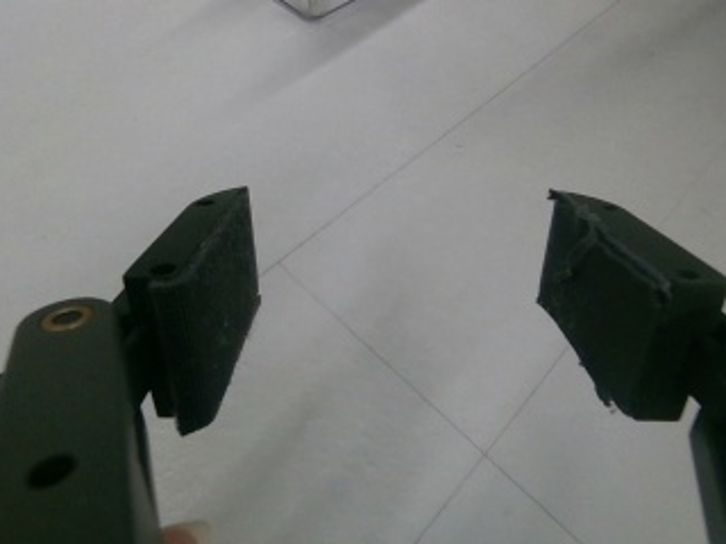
point (105, 393) camera depth (cm):
6.4
3D dist point (325, 141) to point (722, 139) (cm):
18.6
nearer to lens (point (491, 320) / point (475, 130)):
point (491, 320)
point (262, 413) z-depth (cm):
14.9
real distance point (475, 130) to point (262, 413) (cm):
15.0
point (266, 105) z-depth (cm):
21.6
direct distance point (266, 105)–point (105, 393) (cm):
17.6
